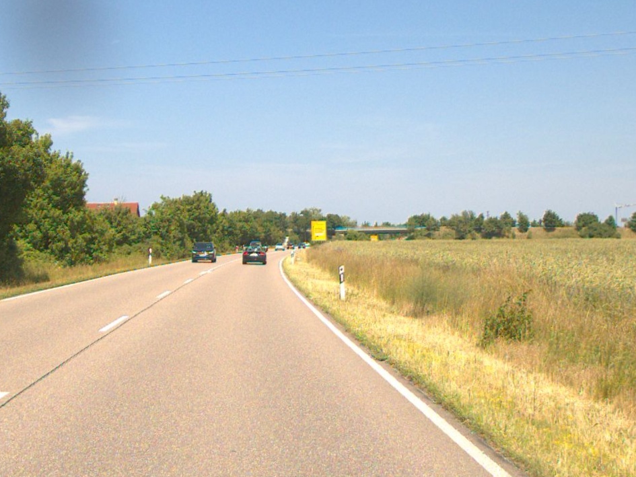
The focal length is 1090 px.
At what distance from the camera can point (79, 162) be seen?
5965 cm

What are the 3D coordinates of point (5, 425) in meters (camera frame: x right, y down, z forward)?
(-2.66, 1.52, 9.11)

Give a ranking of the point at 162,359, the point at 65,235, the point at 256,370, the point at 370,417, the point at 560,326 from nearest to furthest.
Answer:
the point at 370,417 < the point at 256,370 < the point at 162,359 < the point at 560,326 < the point at 65,235

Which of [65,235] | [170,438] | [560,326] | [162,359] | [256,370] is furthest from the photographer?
[65,235]

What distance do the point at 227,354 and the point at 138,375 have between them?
270cm

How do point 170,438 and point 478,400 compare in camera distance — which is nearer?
point 170,438

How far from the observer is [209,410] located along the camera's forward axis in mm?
10108

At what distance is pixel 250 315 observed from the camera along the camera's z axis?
78.7 ft

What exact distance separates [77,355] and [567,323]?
8.79 metres

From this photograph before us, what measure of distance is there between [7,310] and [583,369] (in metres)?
15.4

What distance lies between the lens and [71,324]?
67.9ft

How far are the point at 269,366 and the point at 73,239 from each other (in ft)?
157

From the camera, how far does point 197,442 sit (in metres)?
8.52

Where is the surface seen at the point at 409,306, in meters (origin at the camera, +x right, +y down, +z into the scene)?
(2.32, 1.64, 27.82)

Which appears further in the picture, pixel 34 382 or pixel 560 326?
pixel 560 326

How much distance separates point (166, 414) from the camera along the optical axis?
9.87m

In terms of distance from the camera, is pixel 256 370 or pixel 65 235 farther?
pixel 65 235

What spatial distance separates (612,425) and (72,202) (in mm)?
52507

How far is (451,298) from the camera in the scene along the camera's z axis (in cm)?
2576

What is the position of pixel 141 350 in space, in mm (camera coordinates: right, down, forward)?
(-2558, 1554, 15626)

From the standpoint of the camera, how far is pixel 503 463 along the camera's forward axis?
25.8 ft

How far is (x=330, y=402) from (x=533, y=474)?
3.53m

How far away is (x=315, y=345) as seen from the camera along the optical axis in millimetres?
16866
